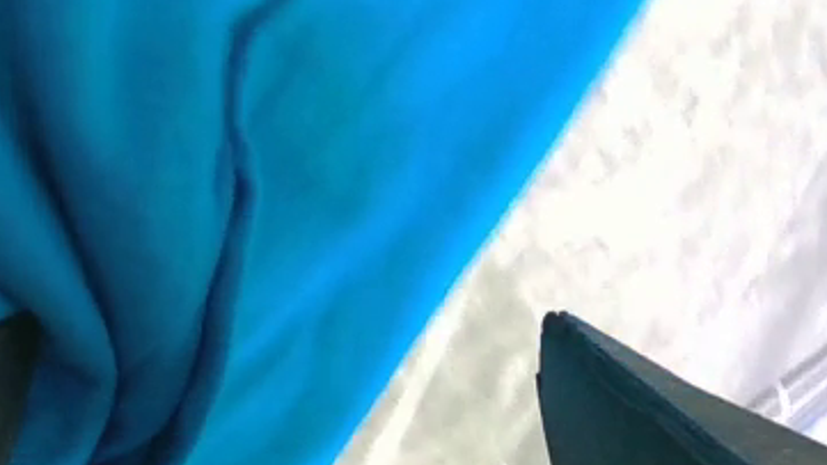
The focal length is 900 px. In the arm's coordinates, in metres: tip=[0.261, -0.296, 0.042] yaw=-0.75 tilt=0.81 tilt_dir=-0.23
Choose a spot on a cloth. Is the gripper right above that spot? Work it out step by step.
Cloth: pixel (42, 10)
Spot straight below the gripper: (221, 288)
Error right in the image ≈ -0.024 m
Error up in the image ≈ 0.053 m
Image right, in the arm's axes = (cos(yaw), sin(yaw)) = (cos(-0.75), sin(-0.75)) = (0.732, -0.682)
Image up, in the arm's axes = (-sin(yaw), cos(yaw)) = (0.682, 0.732)
Move = error right · image right + error up · image up = -0.024 · (0.732, -0.682) + 0.053 · (0.682, 0.732) = (0.019, 0.055) m
Goal = tip + move = (0.261, -0.296) + (0.019, 0.055) = (0.280, -0.241) m
Length of the move = √(0.019² + 0.055²) = 0.058 m
Lined up (within 0.02 m)? 0.058 ≥ 0.02, so no
